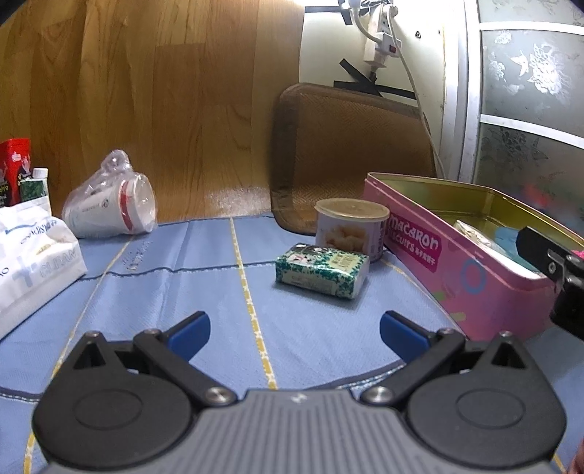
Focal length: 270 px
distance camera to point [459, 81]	20.6 inches
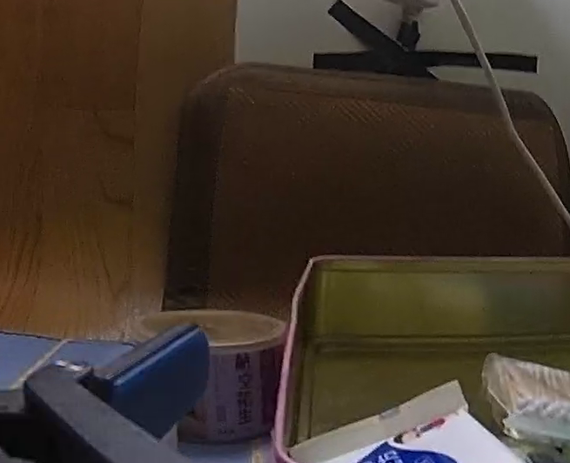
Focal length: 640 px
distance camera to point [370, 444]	8.7 inches
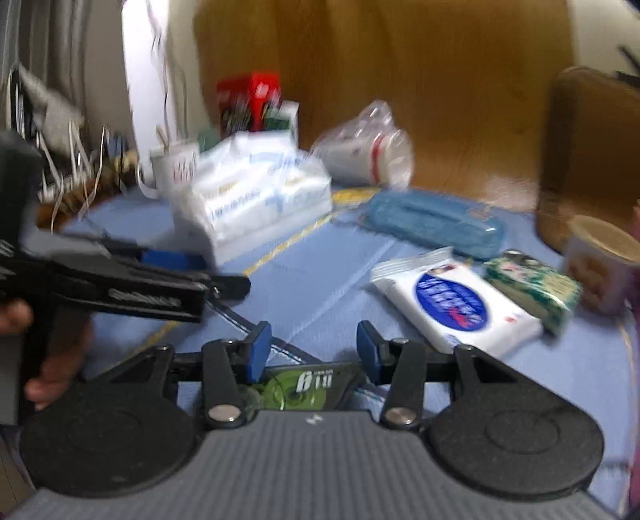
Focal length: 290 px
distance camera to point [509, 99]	11.8 inches
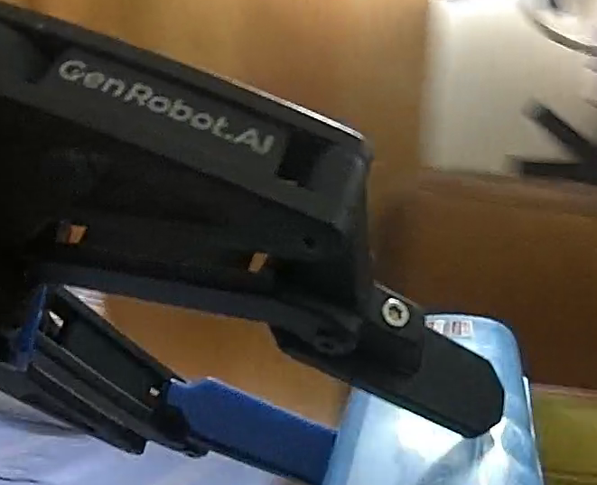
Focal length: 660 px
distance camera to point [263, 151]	3.7 inches
